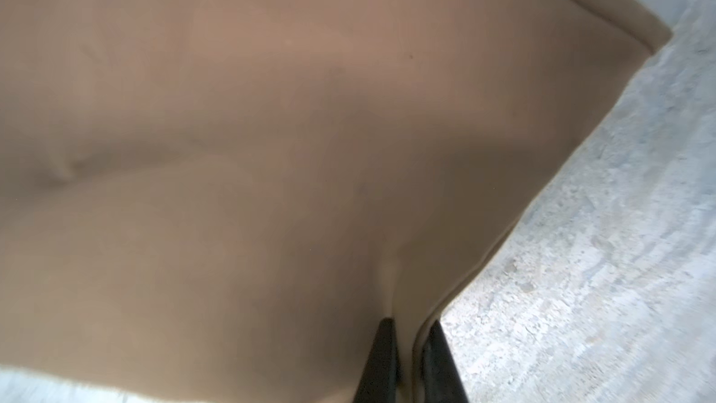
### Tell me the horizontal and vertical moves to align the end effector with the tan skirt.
Left by 3.7 cm, then up by 6.4 cm.

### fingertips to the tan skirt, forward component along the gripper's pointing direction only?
2.9 cm.

